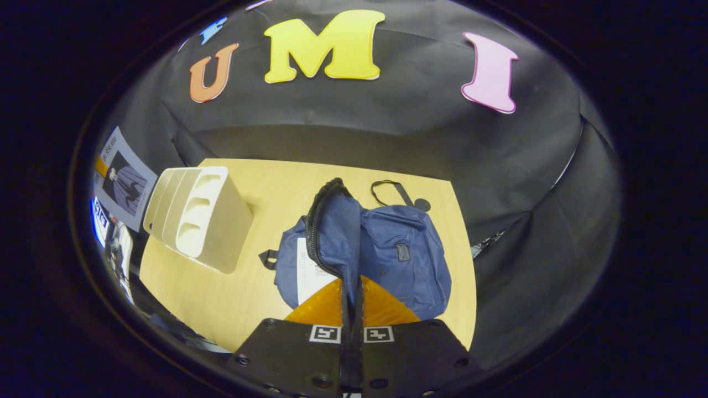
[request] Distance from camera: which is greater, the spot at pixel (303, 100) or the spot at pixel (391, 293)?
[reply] spot at pixel (303, 100)
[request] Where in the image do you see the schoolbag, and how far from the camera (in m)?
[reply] (404, 249), 0.414 m
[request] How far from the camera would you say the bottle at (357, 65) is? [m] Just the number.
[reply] Not in the image.
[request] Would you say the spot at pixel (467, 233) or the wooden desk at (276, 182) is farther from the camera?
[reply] spot at pixel (467, 233)
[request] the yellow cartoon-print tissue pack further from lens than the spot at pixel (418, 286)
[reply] Not in frame.
